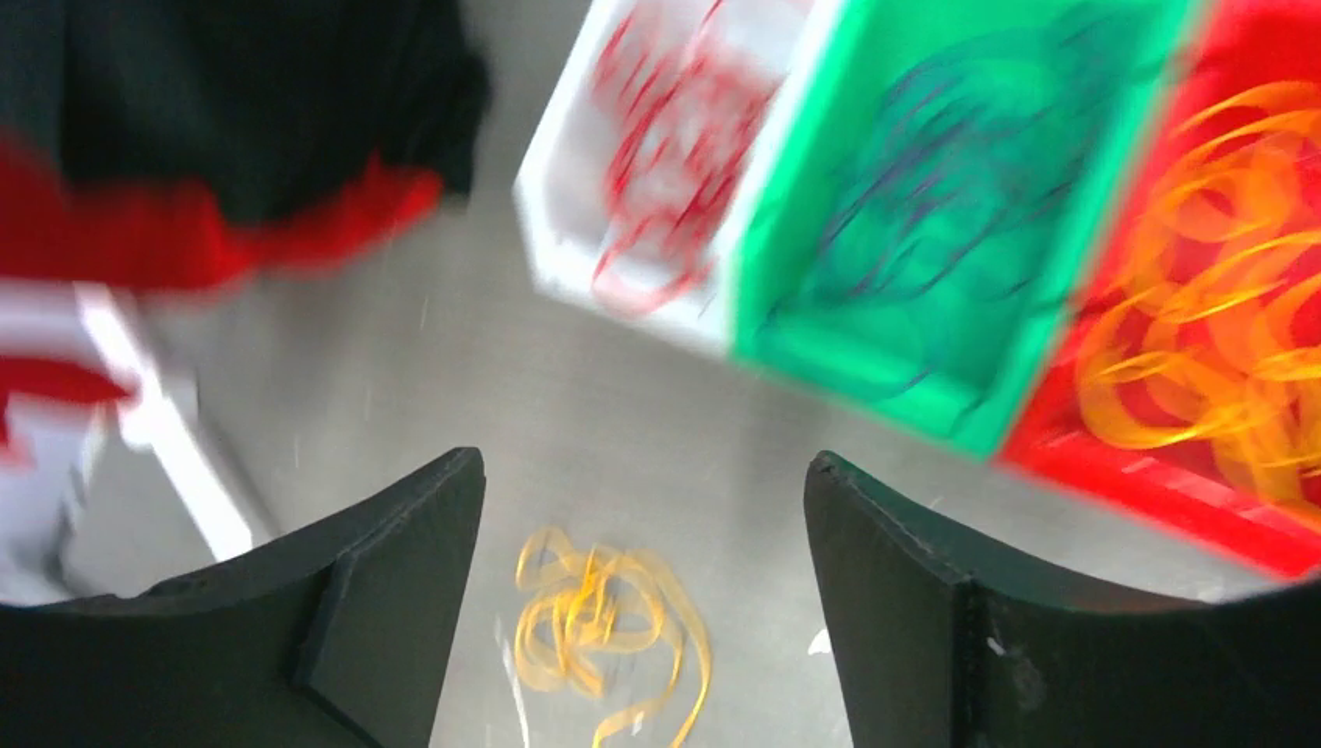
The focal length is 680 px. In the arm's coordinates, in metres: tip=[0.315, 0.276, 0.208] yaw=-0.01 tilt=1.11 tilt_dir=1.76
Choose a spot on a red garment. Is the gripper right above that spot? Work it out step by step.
Red garment: pixel (130, 237)
Going straight down, the gripper lands at: (797, 491)
Gap right in the picture ≈ -0.402 m
Gap up in the picture ≈ 0.163 m
Picture right, in the arm's axes = (cos(yaw), sin(yaw)) = (cos(-0.01), sin(-0.01)) = (1.000, -0.010)
Picture up, in the arm's axes = (-sin(yaw), cos(yaw)) = (0.010, 1.000)
Move = gap right · picture right + gap up · picture up = -0.402 · (1.000, -0.010) + 0.163 · (0.010, 1.000) = (-0.400, 0.167) m
Goal = tip + move = (0.315, 0.276) + (-0.400, 0.167) = (-0.085, 0.443) m
Distance to move = √((-0.400)² + 0.167²) = 0.433 m
Lined up (within 0.02 m)? 0.433 ≥ 0.02, so no
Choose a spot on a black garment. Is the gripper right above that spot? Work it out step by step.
Black garment: pixel (250, 94)
Going straight down, the gripper lands at: (797, 491)
Gap right in the picture ≈ -0.229 m
Gap up in the picture ≈ 0.188 m
Picture right, in the arm's axes = (cos(yaw), sin(yaw)) = (cos(-0.01), sin(-0.01)) = (1.000, -0.010)
Picture up, in the arm's axes = (-sin(yaw), cos(yaw)) = (0.010, 1.000)
Move = gap right · picture right + gap up · picture up = -0.229 · (1.000, -0.010) + 0.188 · (0.010, 1.000) = (-0.227, 0.190) m
Goal = tip + move = (0.315, 0.276) + (-0.227, 0.190) = (0.088, 0.466) m
Distance to move = √((-0.227)² + 0.190²) = 0.296 m
Lined up (within 0.02 m)? 0.296 ≥ 0.02, so no
